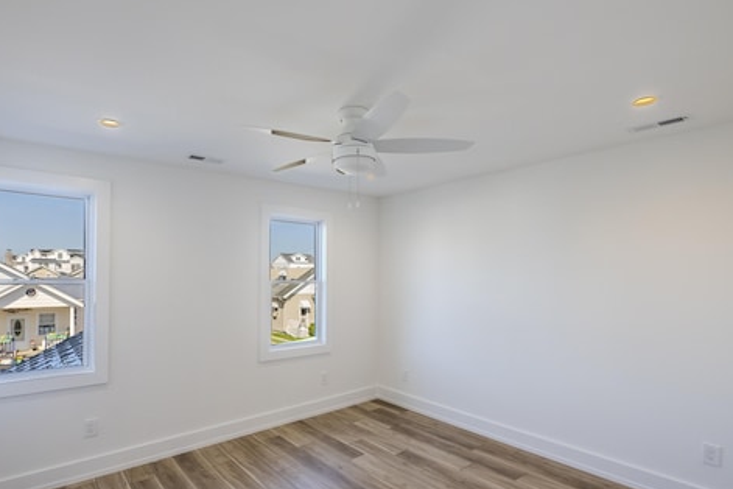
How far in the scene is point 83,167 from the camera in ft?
9.59

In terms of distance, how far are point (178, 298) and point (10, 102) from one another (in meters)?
1.79

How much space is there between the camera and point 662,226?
3.04 m

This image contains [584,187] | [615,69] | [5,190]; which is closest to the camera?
[615,69]

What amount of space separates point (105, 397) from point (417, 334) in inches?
123

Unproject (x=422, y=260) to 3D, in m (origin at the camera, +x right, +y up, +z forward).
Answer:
(0.60, -0.21, 4.54)

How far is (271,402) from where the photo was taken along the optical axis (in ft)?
12.7

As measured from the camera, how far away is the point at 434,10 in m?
1.59

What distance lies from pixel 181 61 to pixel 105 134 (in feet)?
4.13

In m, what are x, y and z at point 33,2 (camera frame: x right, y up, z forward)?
(-1.22, 0.87, 1.41)

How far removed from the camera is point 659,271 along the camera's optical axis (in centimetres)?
302

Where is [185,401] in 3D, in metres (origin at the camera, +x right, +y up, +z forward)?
(-1.62, -1.41, 3.28)

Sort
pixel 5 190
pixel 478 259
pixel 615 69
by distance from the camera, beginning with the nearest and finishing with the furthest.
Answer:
1. pixel 615 69
2. pixel 5 190
3. pixel 478 259

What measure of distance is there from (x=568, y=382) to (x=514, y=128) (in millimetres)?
2111

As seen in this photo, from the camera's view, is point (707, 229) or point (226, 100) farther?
point (707, 229)

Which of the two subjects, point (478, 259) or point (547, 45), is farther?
point (478, 259)

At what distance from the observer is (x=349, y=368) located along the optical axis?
4.61m

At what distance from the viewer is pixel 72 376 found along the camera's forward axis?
8.91 ft

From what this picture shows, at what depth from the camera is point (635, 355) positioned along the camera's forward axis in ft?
10.1

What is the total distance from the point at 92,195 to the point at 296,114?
72.6 inches

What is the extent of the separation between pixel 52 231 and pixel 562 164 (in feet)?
13.6

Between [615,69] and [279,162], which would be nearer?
[615,69]

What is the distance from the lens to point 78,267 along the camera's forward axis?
2.93 meters
